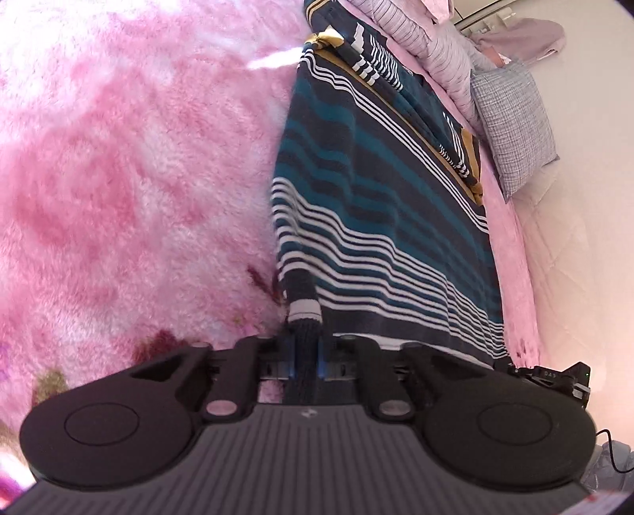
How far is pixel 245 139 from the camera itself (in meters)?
0.175

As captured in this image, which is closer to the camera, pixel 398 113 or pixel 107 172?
pixel 107 172

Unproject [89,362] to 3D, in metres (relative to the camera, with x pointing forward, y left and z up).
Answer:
(0.086, 0.087, -0.043)

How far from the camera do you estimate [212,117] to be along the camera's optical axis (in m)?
0.163

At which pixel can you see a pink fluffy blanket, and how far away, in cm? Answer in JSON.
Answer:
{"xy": [119, 178], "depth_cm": 11.5}

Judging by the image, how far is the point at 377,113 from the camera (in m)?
0.308

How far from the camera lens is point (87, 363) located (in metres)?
0.085

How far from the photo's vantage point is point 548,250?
76.1 centimetres

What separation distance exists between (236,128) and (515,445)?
0.652 feet

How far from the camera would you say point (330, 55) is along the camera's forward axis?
29.6 centimetres

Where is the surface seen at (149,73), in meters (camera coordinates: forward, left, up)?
(0.140, 0.101, 0.111)

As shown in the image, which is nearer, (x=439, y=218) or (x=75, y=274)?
(x=75, y=274)

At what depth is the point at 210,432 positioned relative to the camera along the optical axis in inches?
2.01

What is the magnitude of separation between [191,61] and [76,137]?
0.342 feet

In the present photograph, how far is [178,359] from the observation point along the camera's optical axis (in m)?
0.081

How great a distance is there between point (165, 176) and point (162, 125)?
3.4 cm

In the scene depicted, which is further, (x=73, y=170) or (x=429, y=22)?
(x=429, y=22)

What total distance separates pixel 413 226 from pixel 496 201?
594 mm

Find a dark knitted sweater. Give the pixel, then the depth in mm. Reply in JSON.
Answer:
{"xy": [376, 198], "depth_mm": 236}

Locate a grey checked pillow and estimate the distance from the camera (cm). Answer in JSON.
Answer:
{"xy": [514, 119], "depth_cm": 67.3}
